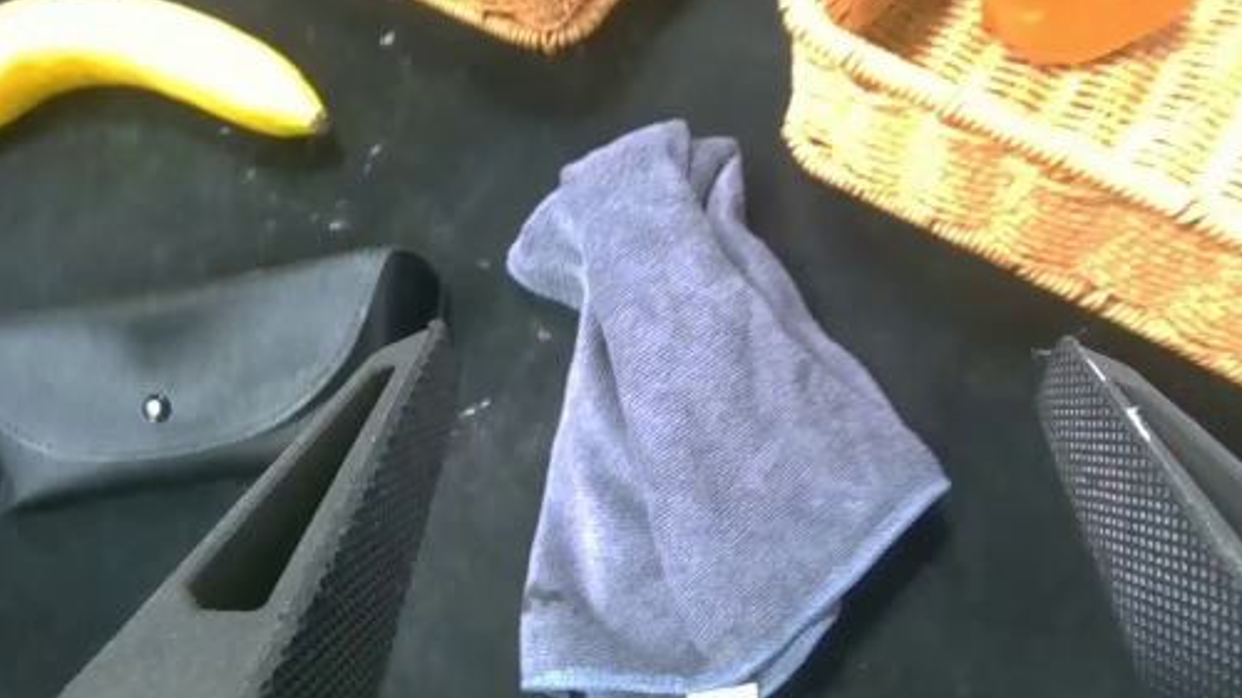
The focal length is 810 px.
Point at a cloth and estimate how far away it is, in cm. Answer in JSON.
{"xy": [746, 475], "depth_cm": 24.3}
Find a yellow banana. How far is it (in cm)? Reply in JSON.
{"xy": [60, 40], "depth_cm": 33.0}
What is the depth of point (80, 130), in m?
0.352
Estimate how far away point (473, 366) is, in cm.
29.3
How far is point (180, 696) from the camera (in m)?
0.069
